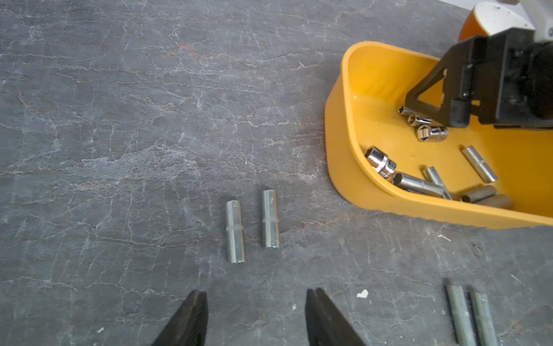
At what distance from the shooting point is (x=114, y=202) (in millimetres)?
179

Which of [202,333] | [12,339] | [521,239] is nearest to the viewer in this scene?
[202,333]

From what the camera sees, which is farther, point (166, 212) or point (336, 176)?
point (336, 176)

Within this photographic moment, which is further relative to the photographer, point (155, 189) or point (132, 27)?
point (132, 27)

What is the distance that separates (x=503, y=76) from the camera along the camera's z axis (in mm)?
188

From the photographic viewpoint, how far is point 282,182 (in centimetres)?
22.9

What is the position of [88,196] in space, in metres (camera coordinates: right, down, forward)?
(-0.156, 0.018, 0.175)

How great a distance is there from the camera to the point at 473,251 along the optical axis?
0.861ft

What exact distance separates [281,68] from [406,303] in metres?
0.27

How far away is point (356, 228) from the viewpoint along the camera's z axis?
23.3cm

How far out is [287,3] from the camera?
13.73 inches

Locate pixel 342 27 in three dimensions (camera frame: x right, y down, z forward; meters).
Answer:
(0.100, -0.212, 0.360)

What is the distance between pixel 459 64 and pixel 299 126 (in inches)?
5.75

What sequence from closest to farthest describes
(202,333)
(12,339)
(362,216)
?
(202,333), (12,339), (362,216)

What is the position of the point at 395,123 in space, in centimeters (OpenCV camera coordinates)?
(14.8, -5.8, 30.1)

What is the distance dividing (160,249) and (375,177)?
17.6 cm

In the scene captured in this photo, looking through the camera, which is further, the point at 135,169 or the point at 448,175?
the point at 448,175

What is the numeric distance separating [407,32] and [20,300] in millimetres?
563

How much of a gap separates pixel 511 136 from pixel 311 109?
24.0 centimetres

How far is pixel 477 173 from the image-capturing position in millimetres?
305

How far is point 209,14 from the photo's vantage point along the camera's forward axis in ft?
0.97

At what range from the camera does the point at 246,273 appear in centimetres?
18.8

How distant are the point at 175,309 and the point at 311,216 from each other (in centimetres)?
13.6
